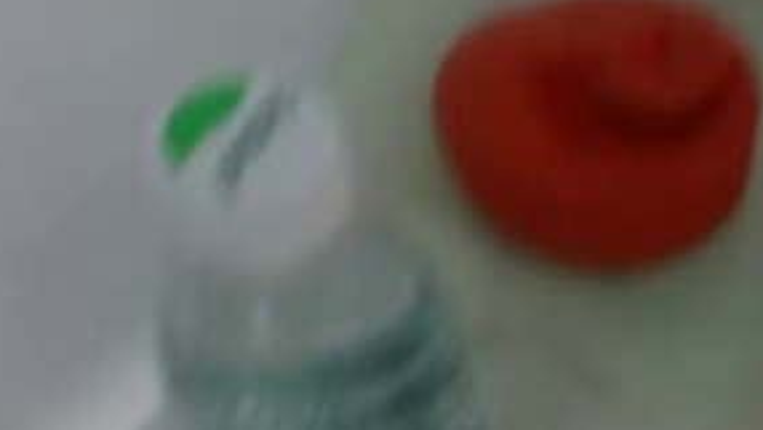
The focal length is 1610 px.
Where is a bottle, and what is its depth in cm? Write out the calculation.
Pixel: (313, 351)
Opposite edges: (176, 410), (440, 294)
Span in pixels = √((440 - 176)² + (410 - 294)²) = 288 px
Real span ≈ 5.4 cm
Depth = focal length × real span / span in pixels = 1610 × 5.4 / 288 = 30.2 cm
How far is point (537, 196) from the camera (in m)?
0.42
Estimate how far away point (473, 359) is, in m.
0.44
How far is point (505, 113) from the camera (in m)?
0.42
